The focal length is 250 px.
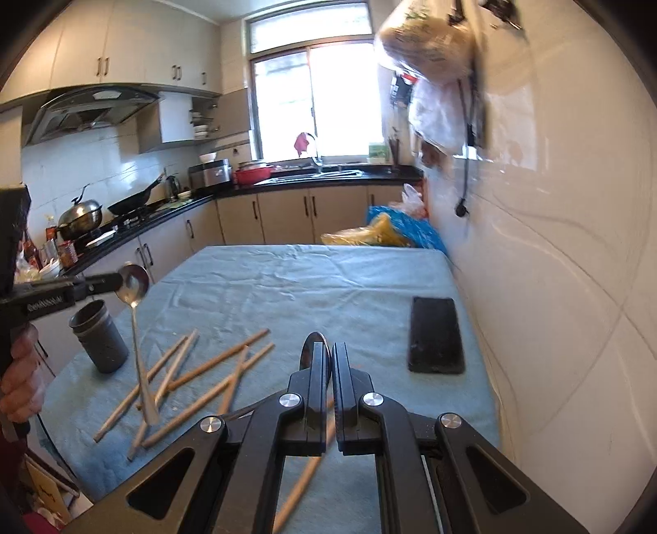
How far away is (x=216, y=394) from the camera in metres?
0.269

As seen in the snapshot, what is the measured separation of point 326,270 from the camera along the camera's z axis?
0.542 meters

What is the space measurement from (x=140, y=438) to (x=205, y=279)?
0.406m

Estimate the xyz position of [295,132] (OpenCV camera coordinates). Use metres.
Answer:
(-0.244, -1.321, 1.907)

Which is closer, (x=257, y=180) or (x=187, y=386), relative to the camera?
(x=187, y=386)

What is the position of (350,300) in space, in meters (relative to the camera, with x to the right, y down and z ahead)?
(0.045, 0.029, 0.434)

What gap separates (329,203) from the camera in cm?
151.5

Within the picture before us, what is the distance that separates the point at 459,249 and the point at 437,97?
0.474 metres

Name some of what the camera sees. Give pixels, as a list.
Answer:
- cup (99, 339)

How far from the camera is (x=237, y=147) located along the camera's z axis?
193.9cm

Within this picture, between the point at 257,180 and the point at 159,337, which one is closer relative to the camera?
the point at 159,337

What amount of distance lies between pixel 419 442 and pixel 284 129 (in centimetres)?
235.1

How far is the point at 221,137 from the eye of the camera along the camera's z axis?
1905 mm

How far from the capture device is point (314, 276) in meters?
0.520

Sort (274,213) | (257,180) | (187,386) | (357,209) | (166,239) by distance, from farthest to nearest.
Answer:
(257,180) > (274,213) > (357,209) > (166,239) > (187,386)

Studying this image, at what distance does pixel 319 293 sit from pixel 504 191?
42.4cm

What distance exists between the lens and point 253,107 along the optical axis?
5.824 feet

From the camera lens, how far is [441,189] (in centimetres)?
90.2
